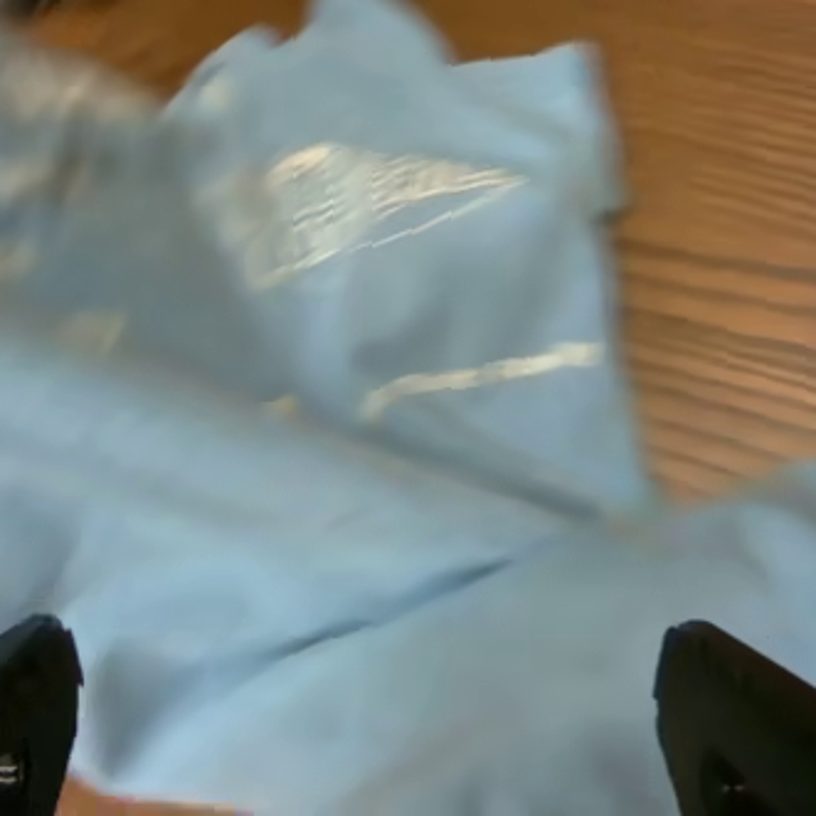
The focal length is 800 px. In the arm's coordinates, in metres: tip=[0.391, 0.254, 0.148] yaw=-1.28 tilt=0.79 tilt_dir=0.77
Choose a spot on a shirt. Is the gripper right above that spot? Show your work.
Shirt: at (324, 373)
Going straight down, the gripper lands at: (594, 614)
Error right in the picture: about -0.090 m
Error up in the picture: about 0.081 m
Picture right, in the arm's axes = (cos(yaw), sin(yaw)) = (cos(-1.28), sin(-1.28)) = (0.287, -0.958)
Picture up, in the arm's axes = (-sin(yaw), cos(yaw)) = (0.958, 0.287)
Move = error right * picture right + error up * picture up = -0.090 * (0.287, -0.958) + 0.081 * (0.958, 0.287) = (0.052, 0.109) m
Target = tip + move = (0.391, 0.254) + (0.052, 0.109) = (0.443, 0.363) m
Distance to move = sqrt(0.052^2 + 0.109^2) = 0.121 m
Lined up (within 0.02 m)? 0.121 >= 0.02, so no
